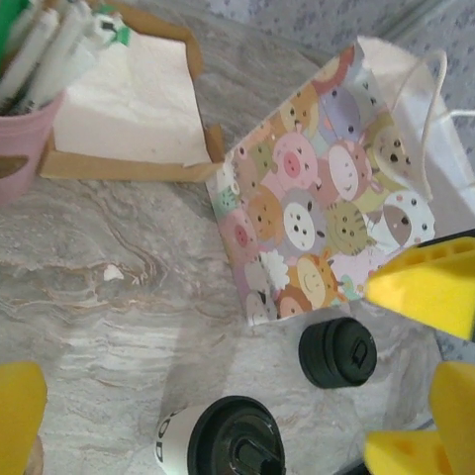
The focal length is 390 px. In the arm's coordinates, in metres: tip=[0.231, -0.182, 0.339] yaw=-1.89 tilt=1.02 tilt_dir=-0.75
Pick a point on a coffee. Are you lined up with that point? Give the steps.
Coffee: pixel (225, 448)
Where the gripper would land if lowered straight down: (30, 406)
Gap right in the image ≈ 0.127 m
Gap up in the image ≈ -0.028 m
Image right, in the arm's axes = (cos(yaw), sin(yaw)) = (cos(-1.89), sin(-1.89)) = (-0.314, -0.949)
Image up, in the arm's axes = (-sin(yaw), cos(yaw)) = (0.949, -0.314)
Move = gap right * image right + gap up * image up = 0.127 * (-0.314, -0.949) + (-0.028) * (0.949, -0.314) = (-0.066, -0.112) m
Target = tip + move = (0.231, -0.182) + (-0.066, -0.112) = (0.165, -0.294) m
Length of the move = sqrt((-0.066)^2 + (-0.112)^2) = 0.130 m
Lined up (within 0.02 m)? 0.130 >= 0.02, so no
